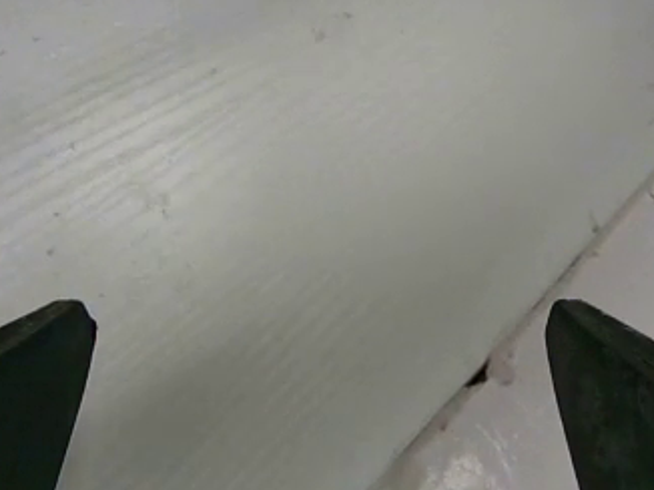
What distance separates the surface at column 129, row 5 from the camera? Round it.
0.23 metres
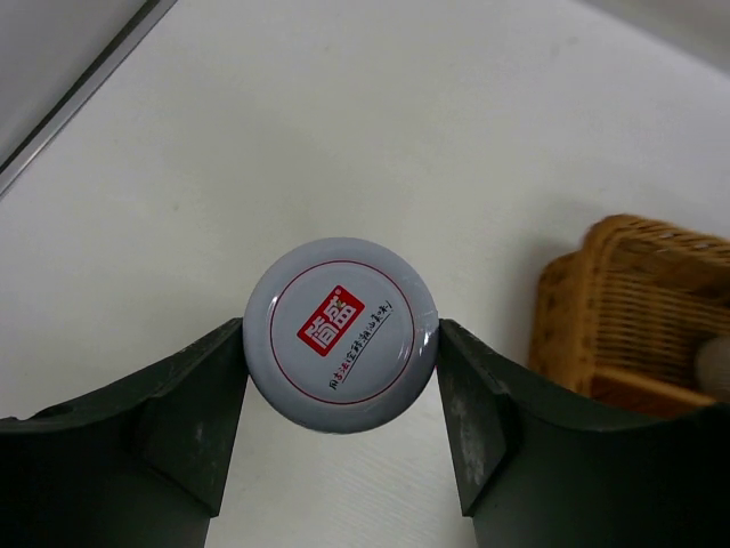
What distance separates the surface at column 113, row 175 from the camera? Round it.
0.31 metres
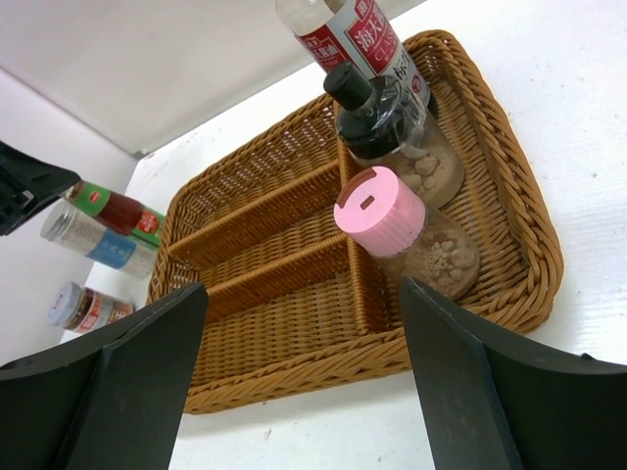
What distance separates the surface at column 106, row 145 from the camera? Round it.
0.89 metres
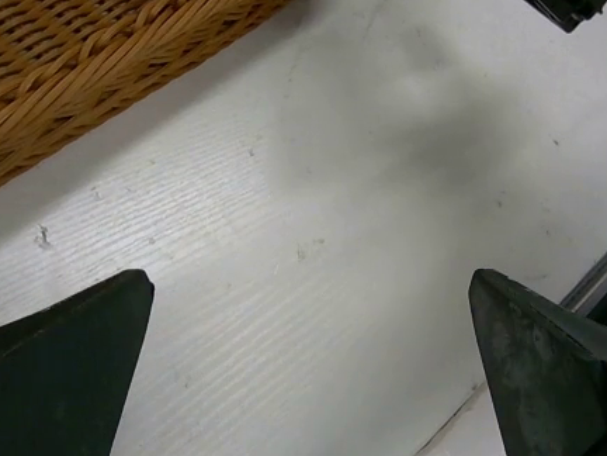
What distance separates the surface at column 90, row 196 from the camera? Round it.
0.25 metres
